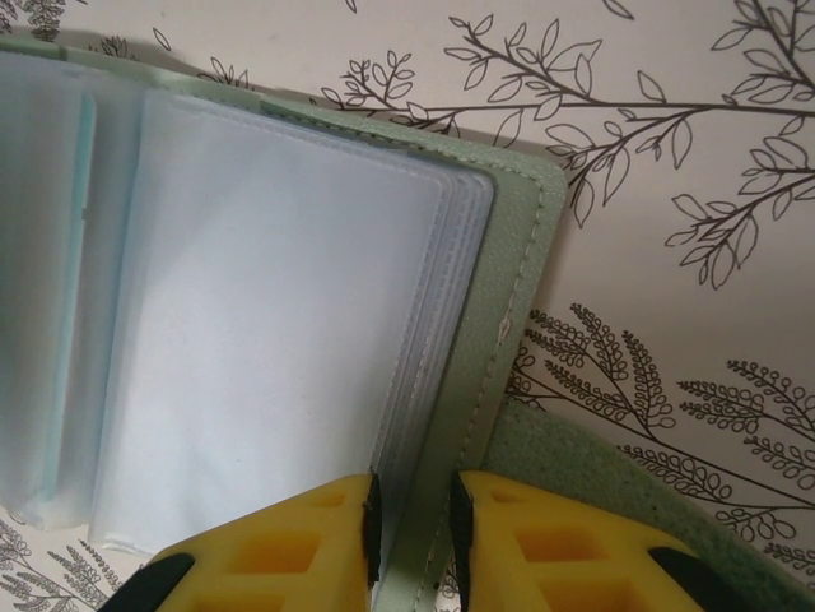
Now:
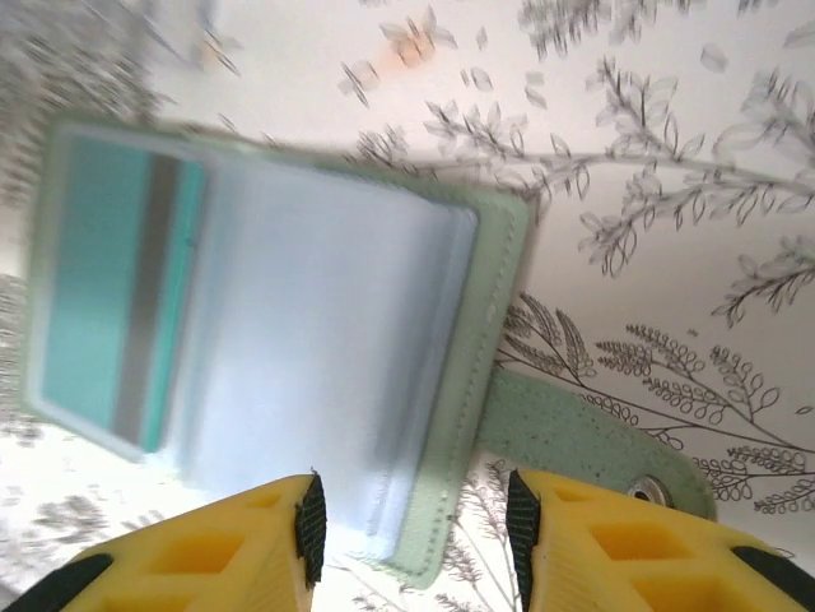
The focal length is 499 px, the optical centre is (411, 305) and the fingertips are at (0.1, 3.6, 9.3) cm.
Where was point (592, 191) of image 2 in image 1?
[696, 160]
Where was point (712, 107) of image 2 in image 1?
out of view
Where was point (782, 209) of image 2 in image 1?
out of view
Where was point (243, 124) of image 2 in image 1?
[184, 41]
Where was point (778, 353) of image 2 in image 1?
out of view
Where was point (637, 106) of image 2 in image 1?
[783, 28]
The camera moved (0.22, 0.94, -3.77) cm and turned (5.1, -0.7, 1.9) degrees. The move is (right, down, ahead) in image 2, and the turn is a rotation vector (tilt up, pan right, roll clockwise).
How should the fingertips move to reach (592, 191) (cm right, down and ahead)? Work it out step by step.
Same point in image 1: (696, 160)
Lens distortion: small
Corrected for the turn = (696, 160) rotated by (-5.1, 0.7, -1.9) degrees = (693, 197)
Shift in x = 693 - 592 = 101 px
Pixels from centre = 693 - 411 = 282 px
Depth = (focal length * move right - pixels from centre * move ahead) / shift = (499 * 0.22 - 282 * (-3.77)) / 101 = (109.78 - (-1063.14)) / 101 = 1172.92 / 101 = 11.6 cm
Right of the camera = (x - centre x) * depth / focal length = (592 - 411) * 11.6 / 499 = 4.2 cm
Down from the camera = (y - centre y) * depth / focal length = (191 - 305) * 11.6 / 499 = -2.7 cm
Offset = (right, down, depth) - fingertips = (4.2, -2.7, 11.6) - (0.1, 3.6, 9.3) = (4.1, -6.3, 2.3) cm
Would closing now pinch that exact spot? no
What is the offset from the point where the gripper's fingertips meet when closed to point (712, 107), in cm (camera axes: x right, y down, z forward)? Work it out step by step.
Same point in image 1: out of view, so can't triangulate
Estimated depth: about 10.7 cm
Right of the camera: about 6.6 cm
Down from the camera: about -4.3 cm
Offset = (right, down, depth) - fingertips = (6.6, -4.3, 10.7) - (0.1, 3.6, 9.3) = (6.5, -7.9, 1.4) cm
Would closing now pinch that exact spot? no
